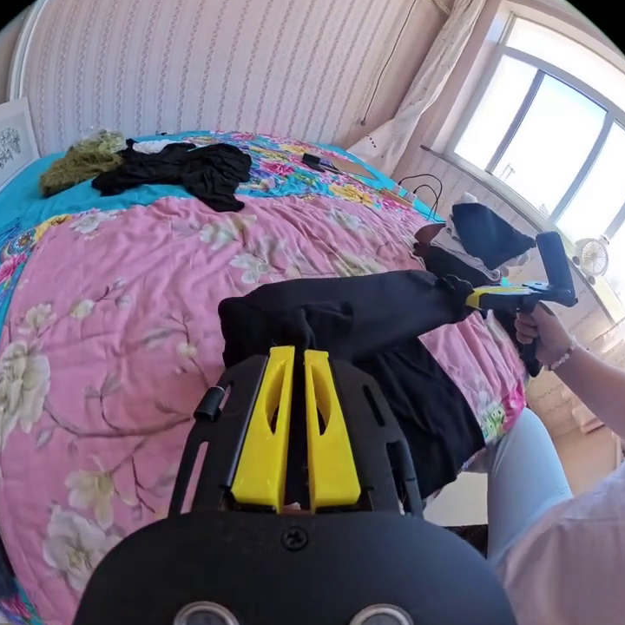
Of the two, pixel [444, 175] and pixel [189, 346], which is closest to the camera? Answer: Pixel [189, 346].
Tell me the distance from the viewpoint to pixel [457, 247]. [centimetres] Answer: 70.2 cm.
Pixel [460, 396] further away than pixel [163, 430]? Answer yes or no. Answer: Yes.
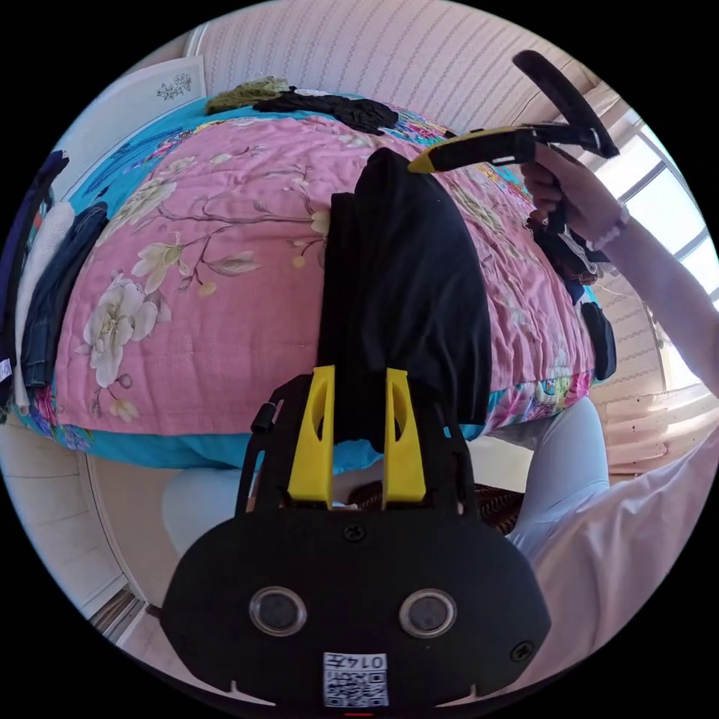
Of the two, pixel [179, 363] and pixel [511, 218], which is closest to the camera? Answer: Pixel [179, 363].
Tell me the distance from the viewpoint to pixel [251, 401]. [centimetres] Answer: 17.8 cm.
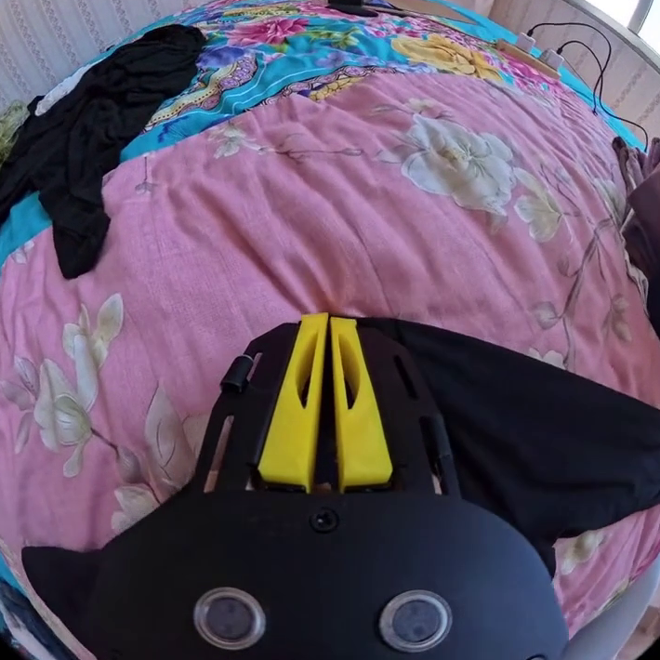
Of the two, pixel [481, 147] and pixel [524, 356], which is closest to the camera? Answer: Pixel [524, 356].
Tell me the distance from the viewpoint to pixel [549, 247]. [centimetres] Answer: 17.7 cm.
